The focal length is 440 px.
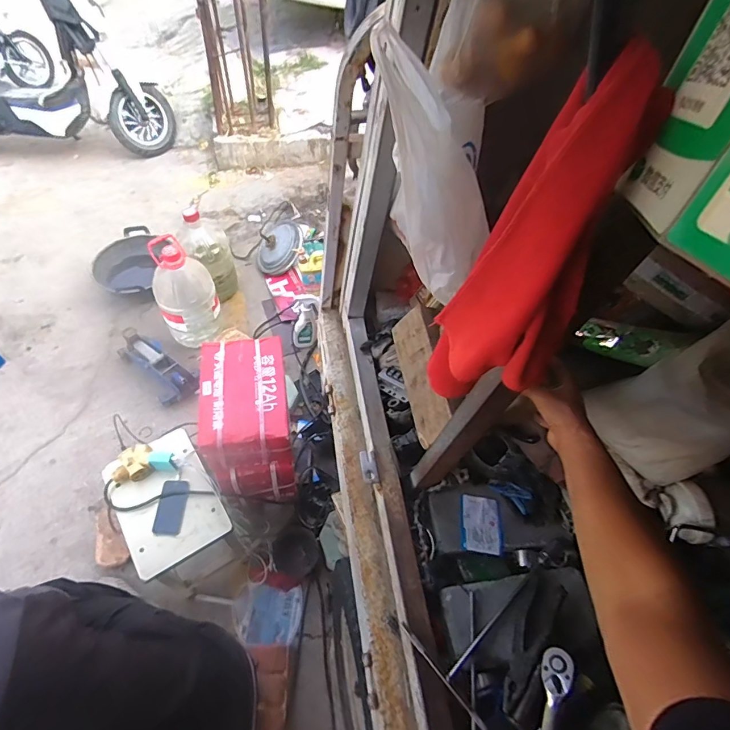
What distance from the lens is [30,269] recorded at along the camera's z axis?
1.868 metres

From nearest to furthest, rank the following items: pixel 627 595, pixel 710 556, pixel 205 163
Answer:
pixel 627 595
pixel 710 556
pixel 205 163

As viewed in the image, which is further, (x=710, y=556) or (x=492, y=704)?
(x=710, y=556)

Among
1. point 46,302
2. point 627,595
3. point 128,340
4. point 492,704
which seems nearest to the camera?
point 627,595

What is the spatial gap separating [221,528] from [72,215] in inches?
75.83

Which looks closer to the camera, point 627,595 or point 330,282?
point 627,595

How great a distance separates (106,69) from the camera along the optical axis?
2164mm

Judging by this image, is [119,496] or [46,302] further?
[46,302]

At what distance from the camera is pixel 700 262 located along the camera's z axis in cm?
24.1

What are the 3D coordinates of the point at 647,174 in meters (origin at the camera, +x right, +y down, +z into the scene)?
(0.180, -0.122, 0.308)

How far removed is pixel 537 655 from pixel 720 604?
0.983 ft

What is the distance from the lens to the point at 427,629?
2.108ft

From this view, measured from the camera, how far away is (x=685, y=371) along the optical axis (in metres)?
0.653

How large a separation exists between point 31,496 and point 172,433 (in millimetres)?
633

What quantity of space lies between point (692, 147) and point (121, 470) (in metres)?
1.164

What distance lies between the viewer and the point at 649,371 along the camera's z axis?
711 mm

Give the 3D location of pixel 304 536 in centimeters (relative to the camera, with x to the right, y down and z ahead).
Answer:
(-19.4, 53.7, 131.5)

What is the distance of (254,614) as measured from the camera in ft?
3.978

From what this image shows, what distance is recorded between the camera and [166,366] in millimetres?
1544

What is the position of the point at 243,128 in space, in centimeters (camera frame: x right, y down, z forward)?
(-62.6, -119.2, 221.8)

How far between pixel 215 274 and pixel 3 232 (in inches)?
46.74

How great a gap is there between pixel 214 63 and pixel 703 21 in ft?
7.431

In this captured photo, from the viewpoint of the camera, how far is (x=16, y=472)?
136.6 cm
